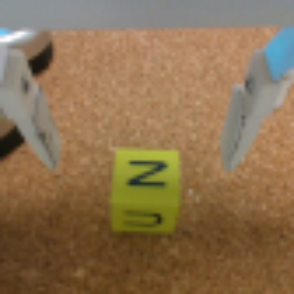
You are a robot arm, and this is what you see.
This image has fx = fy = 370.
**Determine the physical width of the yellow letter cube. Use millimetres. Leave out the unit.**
32

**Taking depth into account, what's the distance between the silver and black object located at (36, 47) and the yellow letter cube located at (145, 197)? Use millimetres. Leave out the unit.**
149

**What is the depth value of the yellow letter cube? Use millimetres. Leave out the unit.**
186

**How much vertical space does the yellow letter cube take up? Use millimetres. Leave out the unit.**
34

